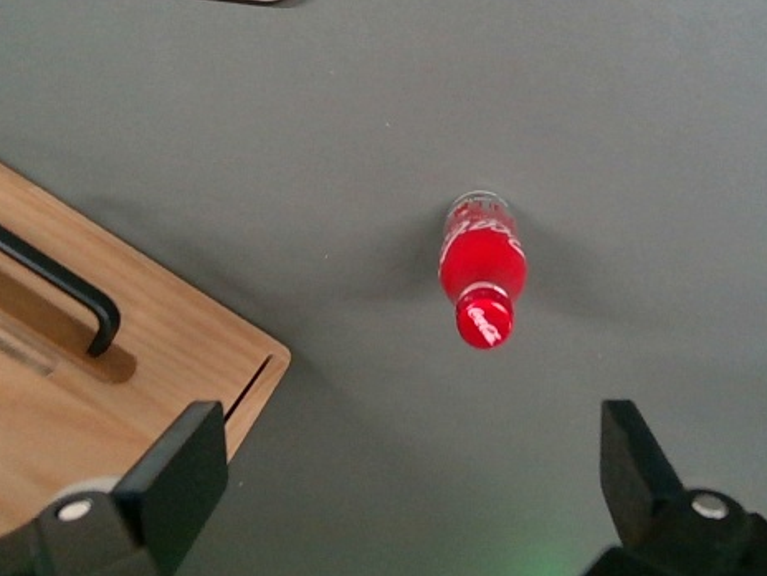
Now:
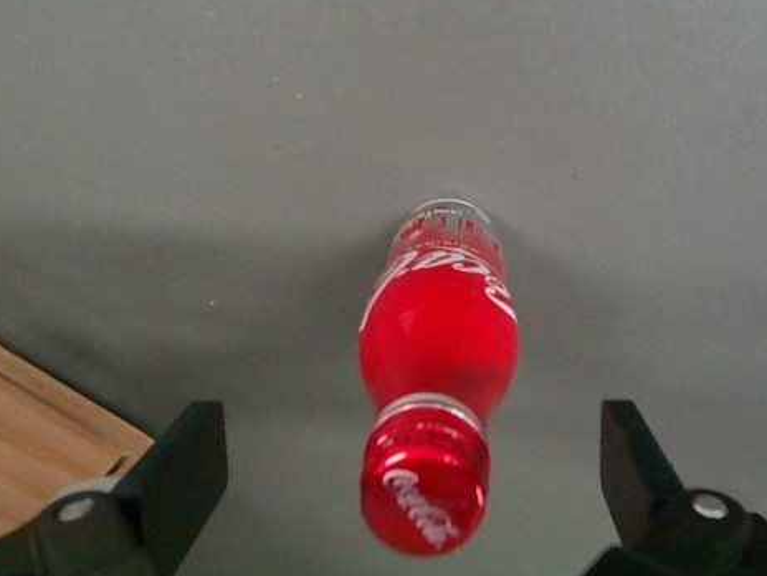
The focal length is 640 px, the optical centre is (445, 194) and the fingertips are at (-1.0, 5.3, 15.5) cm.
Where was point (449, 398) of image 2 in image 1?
[494, 286]
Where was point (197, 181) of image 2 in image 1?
[320, 178]
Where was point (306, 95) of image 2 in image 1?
[393, 124]
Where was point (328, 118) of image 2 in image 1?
[406, 139]
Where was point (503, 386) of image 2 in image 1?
[518, 288]
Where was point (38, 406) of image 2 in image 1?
[219, 319]
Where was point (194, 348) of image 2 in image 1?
[312, 285]
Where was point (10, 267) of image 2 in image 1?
[195, 232]
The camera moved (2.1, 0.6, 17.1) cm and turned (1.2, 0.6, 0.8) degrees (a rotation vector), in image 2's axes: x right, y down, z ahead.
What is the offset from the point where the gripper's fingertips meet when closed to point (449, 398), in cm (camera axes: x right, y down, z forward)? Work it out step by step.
Match in image 1: (494, 286)
Lens distortion: small
Without the rotation = (494, 286) rotated by (-1.2, -0.6, -0.8) degrees = (489, 299)
Shift in y = 299 - 398 = -99 px
Pixels from centre = 299 - 194 = 105 px
Depth = (focal length * move down - pixels from centre * move ahead) / shift = (640 * 0.6 - 105 * 17.1) / (-99) = (384 - 1795.5) / (-99) = -1411.5 / (-99) = 14.3 cm
Right of the camera = (x - centre x) * depth / focal length = (449 - 445) * 14.3 / 640 = 0.1 cm
Down from the camera = (y - centre y) * depth / focal length = (398 - 194) * 14.3 / 640 = 4.6 cm
Offset = (right, down, depth) - fingertips = (0.1, 4.6, 14.3) - (-1.0, 5.3, 15.5) = (1.1, -0.7, -1.2) cm
Would the fingertips close on that exact spot? yes
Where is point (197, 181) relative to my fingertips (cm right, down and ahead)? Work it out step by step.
Match in image 1: (320, 178)
Lens distortion: small
Without the rotation = (320, 178) rotated by (-1.2, -0.6, -0.8) degrees = (313, 193)
Shift in x = 313 - 197 = 116 px
Pixels from centre = 313 - 445 = -132 px
Depth = (focal length * move right - pixels from centre * move ahead) / shift = (640 * 2.1 - (-132) * 17.1) / 116 = (1344 - (-2257.2)) / 116 = 3601.2 / 116 = 31.0 cm
Right of the camera = (x - centre x) * depth / focal length = (197 - 445) * 31.0 / 640 = -12.0 cm
Down from the camera = (y - centre y) * depth / focal length = (181 - 194) * 31.0 / 640 = -0.6 cm
Offset = (right, down, depth) - fingertips = (-12.0, -0.6, 31.0) - (-1.0, 5.3, 15.5) = (-11.0, -5.9, 15.5) cm
Would the fingertips close on that exact spot? no
